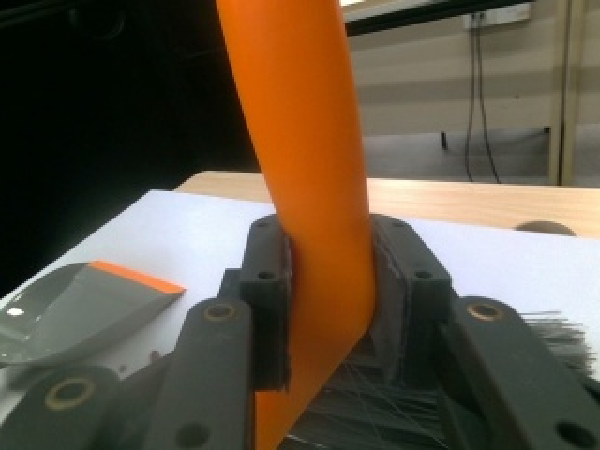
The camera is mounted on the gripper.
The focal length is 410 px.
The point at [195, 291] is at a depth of four hundred one millimetres.
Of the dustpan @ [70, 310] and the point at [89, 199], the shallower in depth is the dustpan @ [70, 310].
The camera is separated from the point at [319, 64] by seventy-seven millimetres.
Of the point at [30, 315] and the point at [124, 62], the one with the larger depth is the point at [124, 62].
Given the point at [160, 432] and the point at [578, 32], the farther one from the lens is the point at [578, 32].
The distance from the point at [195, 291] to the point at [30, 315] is one hundred ninety-four millimetres.
